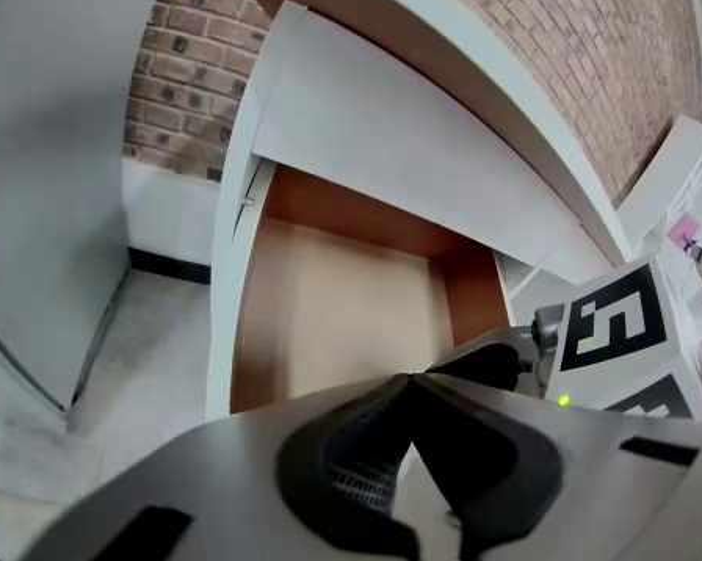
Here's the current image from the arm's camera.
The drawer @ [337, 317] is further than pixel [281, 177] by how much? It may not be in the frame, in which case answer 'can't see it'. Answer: approximately 54mm
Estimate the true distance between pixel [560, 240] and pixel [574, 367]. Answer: approximately 216mm
